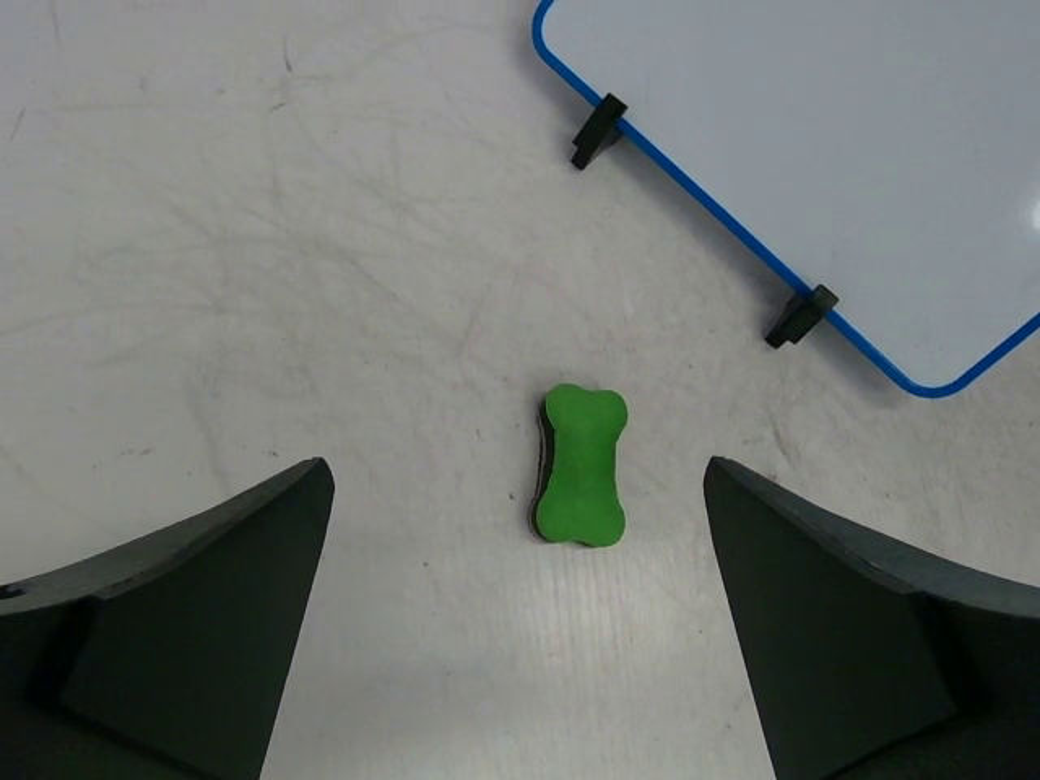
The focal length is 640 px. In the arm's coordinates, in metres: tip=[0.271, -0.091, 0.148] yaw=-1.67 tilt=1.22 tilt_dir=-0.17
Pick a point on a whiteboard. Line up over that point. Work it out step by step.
Whiteboard: pixel (845, 147)
Going straight down, the gripper lands at: (461, 539)
Error right in the picture: about 0.171 m
Error up in the picture: about 0.180 m
Picture right, in the arm's axes = (cos(yaw), sin(yaw)) = (cos(-1.67), sin(-1.67)) = (-0.099, -0.995)
Picture up, in the arm's axes = (-sin(yaw), cos(yaw)) = (0.995, -0.099)
Move = error right * picture right + error up * picture up = 0.171 * (-0.099, -0.995) + 0.180 * (0.995, -0.099) = (0.162, -0.188) m
New position = tip + move = (0.271, -0.091) + (0.162, -0.188) = (0.433, -0.279) m
Length of the move = sqrt(0.162^2 + (-0.188)^2) = 0.248 m
Lined up already (within 0.02 m)? 0.248 >= 0.02, so no
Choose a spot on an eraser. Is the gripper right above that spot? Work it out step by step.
Eraser: pixel (584, 463)
Going straight down, the gripper lands at: (461, 539)
Error right in the picture: about 0.051 m
Error up in the picture: about 0.032 m
Picture right, in the arm's axes = (cos(yaw), sin(yaw)) = (cos(-1.67), sin(-1.67)) = (-0.099, -0.995)
Picture up, in the arm's axes = (-sin(yaw), cos(yaw)) = (0.995, -0.099)
Move = error right * picture right + error up * picture up = 0.051 * (-0.099, -0.995) + 0.032 * (0.995, -0.099) = (0.027, -0.054) m
New position = tip + move = (0.271, -0.091) + (0.027, -0.054) = (0.298, -0.145) m
Length of the move = sqrt(0.027^2 + (-0.054)^2) = 0.060 m
Lined up (within 0.02 m)? 0.060 >= 0.02, so no
